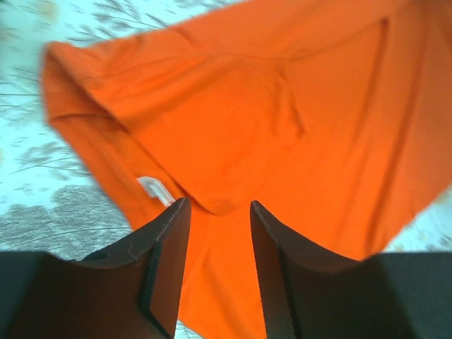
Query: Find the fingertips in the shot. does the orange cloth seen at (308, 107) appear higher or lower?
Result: In the shot, the orange cloth seen at (308, 107) appears higher than the fingertips.
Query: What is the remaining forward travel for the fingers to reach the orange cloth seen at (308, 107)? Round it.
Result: The orange cloth seen at (308, 107): 18 cm.
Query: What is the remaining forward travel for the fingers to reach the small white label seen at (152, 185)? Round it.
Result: The small white label seen at (152, 185): 7 cm.
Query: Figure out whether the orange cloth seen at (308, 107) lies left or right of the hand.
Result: Right, as far as I can tell.
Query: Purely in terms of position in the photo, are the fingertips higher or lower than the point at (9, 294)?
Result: In the photo, the fingertips appear higher than the point at (9, 294).
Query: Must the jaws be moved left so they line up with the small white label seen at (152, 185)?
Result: yep
